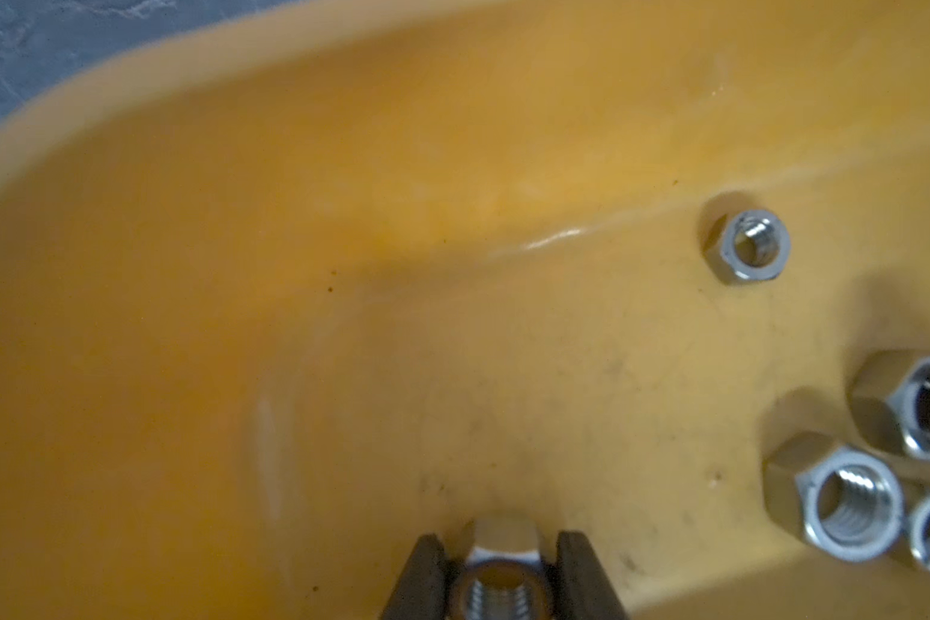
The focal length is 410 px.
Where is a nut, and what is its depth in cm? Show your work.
Pixel: (833, 495)
Endpoints: (809, 543), (856, 449)
Size in pixels = sqrt((856 - 809)^2 + (543 - 449)^2) = 105 px
Physical size ≈ 2.2 cm
Distance from the camera = focal length * physical size / size in pixels = 410 * 2.2 / 105 = 8.6 cm
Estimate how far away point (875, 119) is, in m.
0.097
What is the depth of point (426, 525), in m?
0.100
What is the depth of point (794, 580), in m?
0.102
